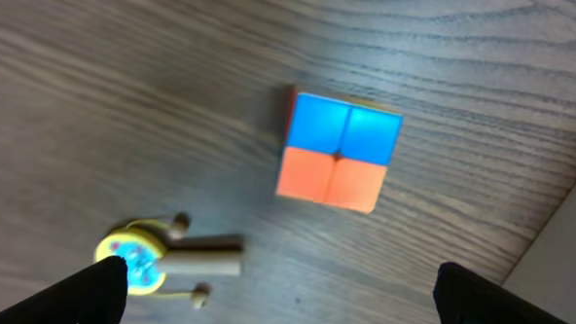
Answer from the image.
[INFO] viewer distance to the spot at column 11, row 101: 18.9 cm.
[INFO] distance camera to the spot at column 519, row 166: 20.0 cm.
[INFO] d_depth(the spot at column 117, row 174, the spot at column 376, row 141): 6.0 cm.
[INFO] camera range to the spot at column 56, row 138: 19.6 cm.
